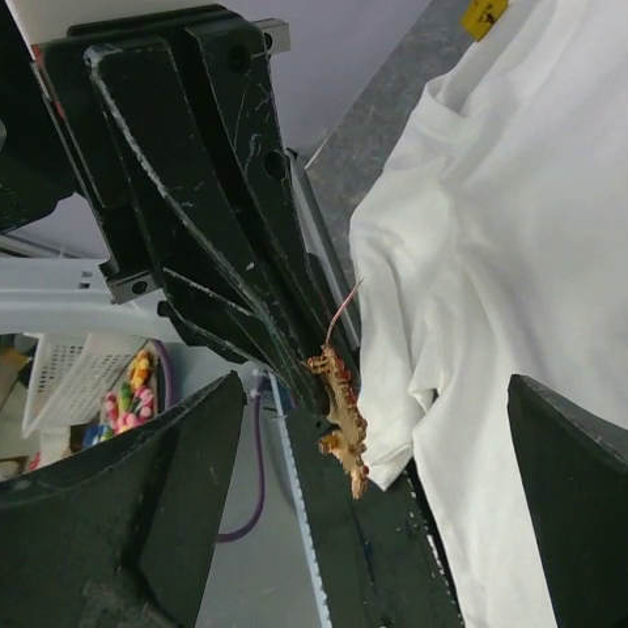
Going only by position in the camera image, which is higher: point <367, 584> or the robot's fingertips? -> the robot's fingertips
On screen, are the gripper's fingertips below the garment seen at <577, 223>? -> yes
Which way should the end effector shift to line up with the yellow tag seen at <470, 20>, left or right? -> right
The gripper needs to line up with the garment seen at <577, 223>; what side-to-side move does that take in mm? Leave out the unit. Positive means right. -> 131
